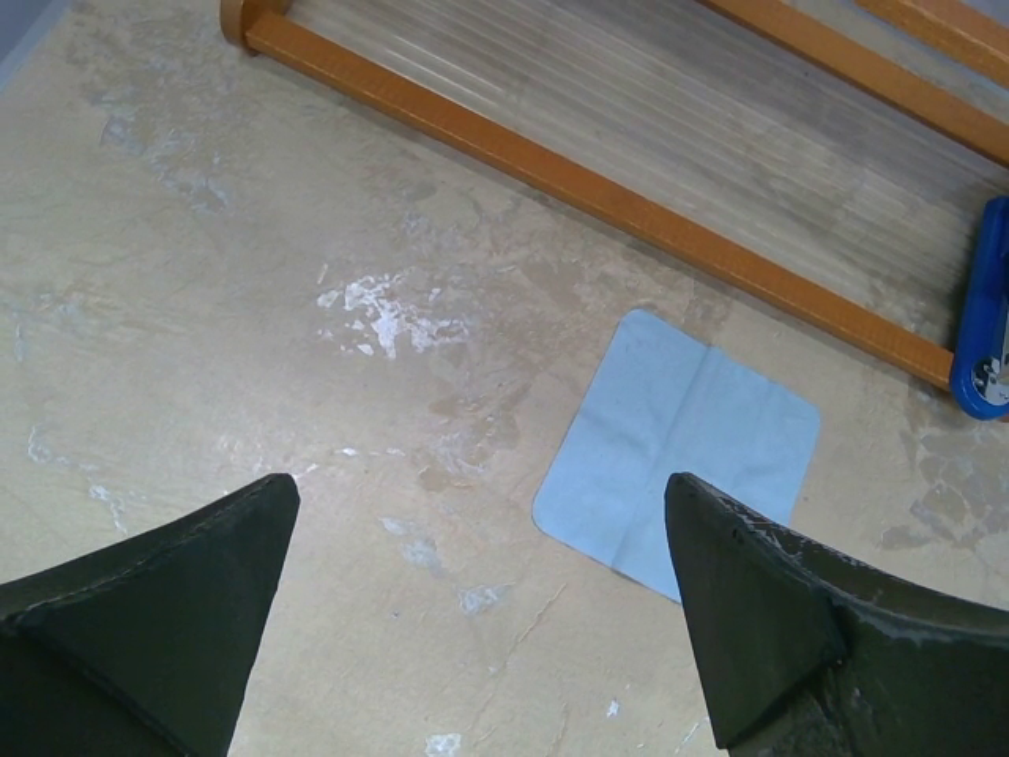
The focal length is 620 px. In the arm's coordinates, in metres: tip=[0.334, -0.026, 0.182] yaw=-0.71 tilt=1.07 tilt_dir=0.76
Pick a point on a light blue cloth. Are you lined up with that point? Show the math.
Light blue cloth: pixel (670, 409)
Spot straight below the gripper: (432, 507)
Error right in the picture ≈ 0.130 m
Error up in the picture ≈ 0.053 m
Picture right, in the arm's axes = (cos(yaw), sin(yaw)) = (cos(-0.71), sin(-0.71)) = (0.758, -0.652)
Picture up, in the arm's axes = (-sin(yaw), cos(yaw)) = (0.652, 0.758)
Move = error right × picture right + error up × picture up = 0.130 × (0.758, -0.652) + 0.053 × (0.652, 0.758) = (0.133, -0.045) m
New position = tip + move = (0.334, -0.026) + (0.133, -0.045) = (0.467, -0.071) m
Length of the move = √(0.133² + (-0.045)²) = 0.140 m
Lined up (within 0.02 m)? 0.140 ≥ 0.02, so no
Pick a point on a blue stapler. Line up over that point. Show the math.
Blue stapler: pixel (979, 377)
Spot straight below the gripper: (432, 507)
Error right in the picture ≈ 0.303 m
Error up in the picture ≈ 0.071 m
Picture right, in the arm's axes = (cos(yaw), sin(yaw)) = (cos(-0.71), sin(-0.71)) = (0.758, -0.652)
Picture up, in the arm's axes = (-sin(yaw), cos(yaw)) = (0.652, 0.758)
Move = error right × picture right + error up × picture up = 0.303 × (0.758, -0.652) + 0.071 × (0.652, 0.758) = (0.276, -0.144) m
New position = tip + move = (0.334, -0.026) + (0.276, -0.144) = (0.610, -0.170) m
Length of the move = √(0.276² + (-0.144)²) = 0.311 m
Lined up already (within 0.02 m)? 0.311 ≥ 0.02, so no
